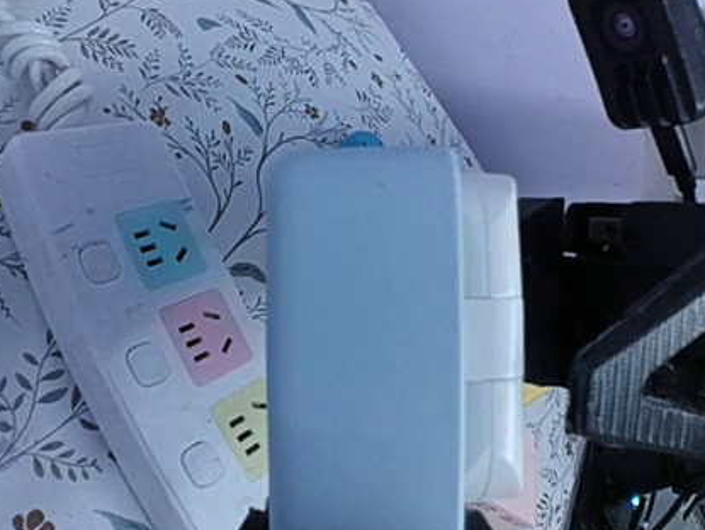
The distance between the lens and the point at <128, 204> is 22.2cm.
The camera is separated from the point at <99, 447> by 20.2cm.
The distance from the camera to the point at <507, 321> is 9.6cm.
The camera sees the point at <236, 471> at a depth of 20.9cm.
